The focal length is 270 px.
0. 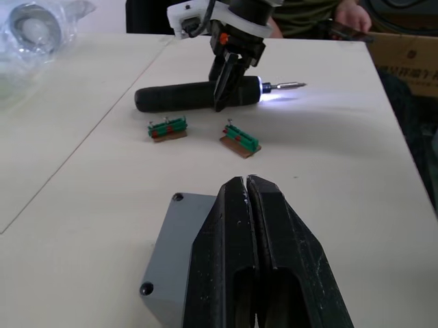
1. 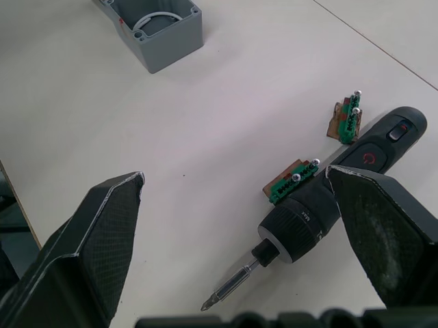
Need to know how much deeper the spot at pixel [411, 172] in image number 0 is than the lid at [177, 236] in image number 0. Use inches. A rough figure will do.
4 inches
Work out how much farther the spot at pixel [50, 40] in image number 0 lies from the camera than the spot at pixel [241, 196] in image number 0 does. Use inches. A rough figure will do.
17 inches
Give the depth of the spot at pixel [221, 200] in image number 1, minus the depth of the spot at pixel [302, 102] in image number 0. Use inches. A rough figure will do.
-6 inches
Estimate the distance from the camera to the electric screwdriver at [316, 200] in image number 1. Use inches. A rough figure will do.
7 inches
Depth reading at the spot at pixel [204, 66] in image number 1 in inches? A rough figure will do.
11 inches
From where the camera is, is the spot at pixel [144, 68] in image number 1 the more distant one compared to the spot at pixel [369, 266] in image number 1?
yes
